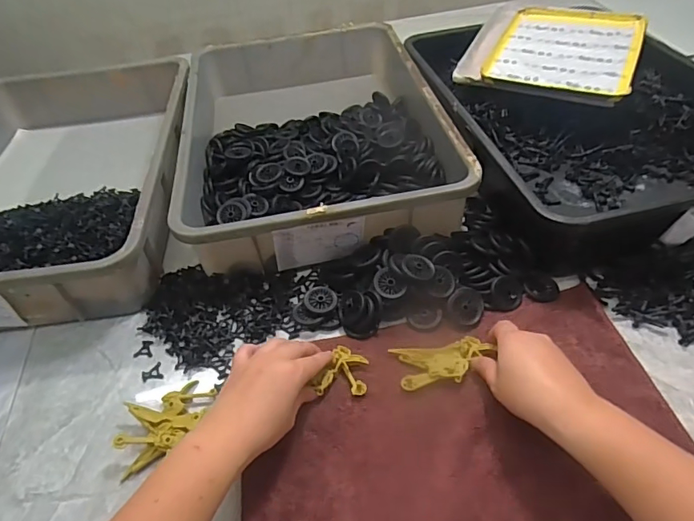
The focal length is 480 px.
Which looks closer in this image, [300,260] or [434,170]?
[300,260]

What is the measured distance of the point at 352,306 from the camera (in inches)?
20.85

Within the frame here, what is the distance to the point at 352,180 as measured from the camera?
26.73 inches

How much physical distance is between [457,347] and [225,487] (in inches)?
10.02

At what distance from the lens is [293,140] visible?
0.748m

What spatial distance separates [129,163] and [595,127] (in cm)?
73.6

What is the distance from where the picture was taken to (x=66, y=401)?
50.3 centimetres

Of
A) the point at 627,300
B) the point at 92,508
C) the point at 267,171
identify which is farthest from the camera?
the point at 267,171

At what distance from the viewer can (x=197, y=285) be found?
0.598 m

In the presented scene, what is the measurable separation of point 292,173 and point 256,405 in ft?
1.262

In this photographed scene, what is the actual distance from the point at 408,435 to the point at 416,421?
0.051 feet

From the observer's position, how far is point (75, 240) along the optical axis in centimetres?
64.4

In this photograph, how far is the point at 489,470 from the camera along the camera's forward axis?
404mm

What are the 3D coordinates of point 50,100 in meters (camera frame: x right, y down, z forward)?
(-0.544, -0.293, 0.890)

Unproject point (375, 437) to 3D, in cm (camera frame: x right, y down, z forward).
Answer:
(2.6, 16.2, 44.5)

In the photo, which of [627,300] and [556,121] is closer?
[627,300]

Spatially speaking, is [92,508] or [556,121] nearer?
[92,508]

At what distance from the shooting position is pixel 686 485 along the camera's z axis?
30.3 cm

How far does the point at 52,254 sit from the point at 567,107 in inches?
29.38

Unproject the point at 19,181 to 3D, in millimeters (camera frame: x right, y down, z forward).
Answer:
(-537, -129, 795)

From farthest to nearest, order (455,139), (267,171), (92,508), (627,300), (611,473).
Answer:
1. (267,171)
2. (455,139)
3. (627,300)
4. (92,508)
5. (611,473)

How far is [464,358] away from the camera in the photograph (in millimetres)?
477

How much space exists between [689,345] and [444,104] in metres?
0.411
